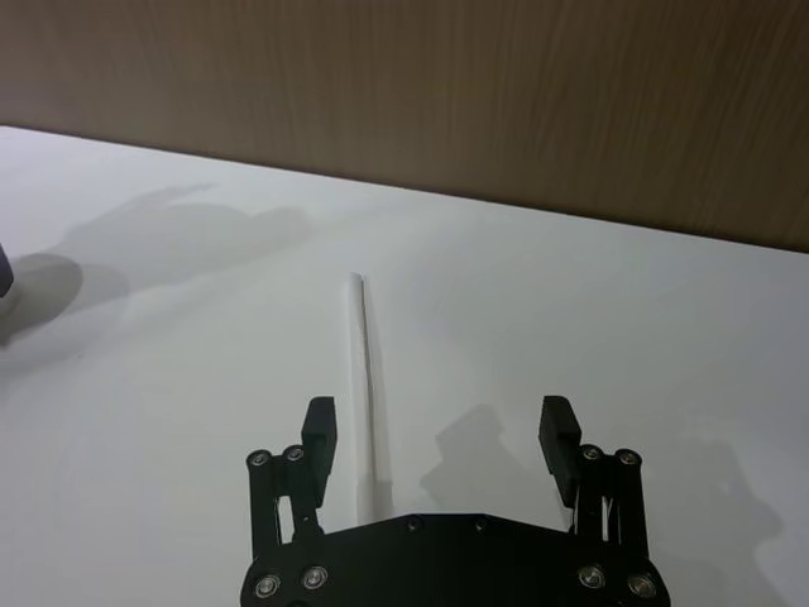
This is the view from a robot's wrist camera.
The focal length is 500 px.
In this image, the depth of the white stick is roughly 251 mm.
